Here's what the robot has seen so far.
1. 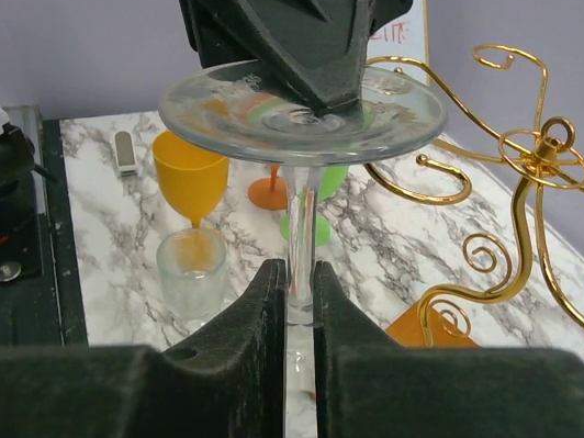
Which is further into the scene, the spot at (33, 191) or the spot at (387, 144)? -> spot at (33, 191)
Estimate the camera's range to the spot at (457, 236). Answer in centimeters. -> 66.6
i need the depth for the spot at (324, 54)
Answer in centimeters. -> 12.0
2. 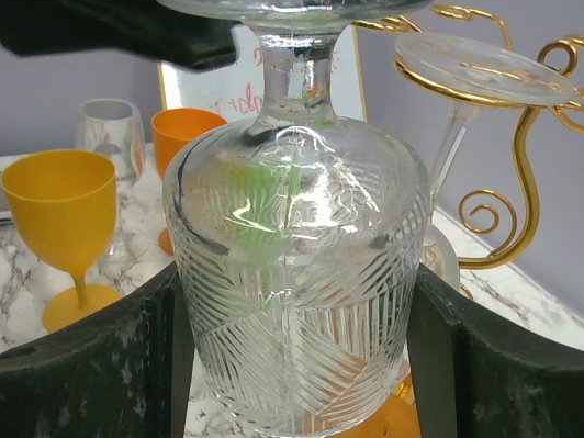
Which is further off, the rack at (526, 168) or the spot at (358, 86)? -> spot at (358, 86)
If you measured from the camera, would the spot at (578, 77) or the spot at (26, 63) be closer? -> spot at (578, 77)
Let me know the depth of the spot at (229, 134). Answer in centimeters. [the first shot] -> 9.4
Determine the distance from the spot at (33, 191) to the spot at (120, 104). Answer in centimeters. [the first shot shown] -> 28.6
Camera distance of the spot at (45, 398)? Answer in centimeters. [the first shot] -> 3.2
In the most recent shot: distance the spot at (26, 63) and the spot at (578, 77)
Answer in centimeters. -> 77.5
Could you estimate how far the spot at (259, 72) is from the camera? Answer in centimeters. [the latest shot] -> 69.5
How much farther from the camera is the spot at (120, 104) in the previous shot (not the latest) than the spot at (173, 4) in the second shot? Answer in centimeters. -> 75.2
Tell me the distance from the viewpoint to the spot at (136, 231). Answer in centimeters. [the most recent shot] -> 57.6
